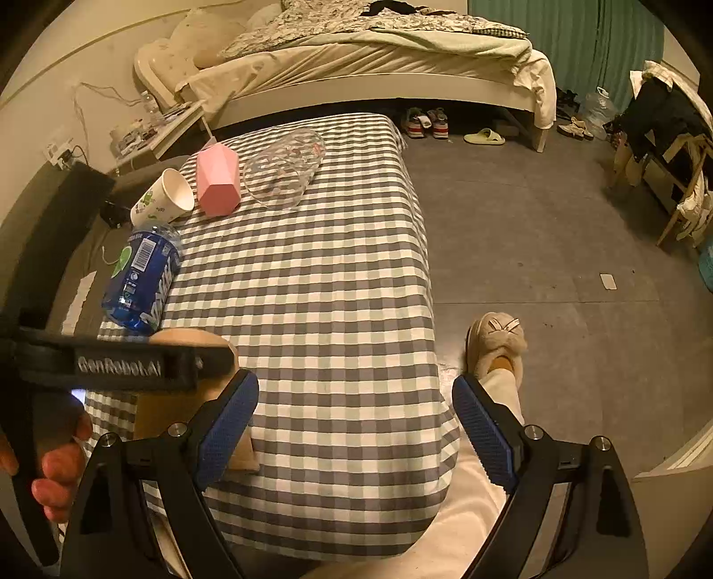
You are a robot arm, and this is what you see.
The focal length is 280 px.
Question: between the blue plastic bottle at column 141, row 278 and the spot at column 275, row 196 which is further from camera
Answer: The spot at column 275, row 196

Question: I need to know: is the slipper at column 483, row 135 nearer the camera than the pink faceted block at column 217, row 182 is? Write 1 for yes and 0 for no.
Answer: 0

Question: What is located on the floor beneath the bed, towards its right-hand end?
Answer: Several shoes

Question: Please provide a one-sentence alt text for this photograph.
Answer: A hand-held gripper is positioned over a cloth-covered table holding assorted objects in a bedroom.

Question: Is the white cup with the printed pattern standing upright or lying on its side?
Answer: Lying on its side

Question: Is the separation between the grey-and-white checked tablecloth at column 321, row 285 and the camera under 10 cm? Write 1 for yes and 0 for no.
Answer: 0

Question: Estimate the depth separation of the printed white paper cup at column 163, row 199 relative to the spot at column 375, row 380. Report lengths in cm.
Answer: 7.8 cm

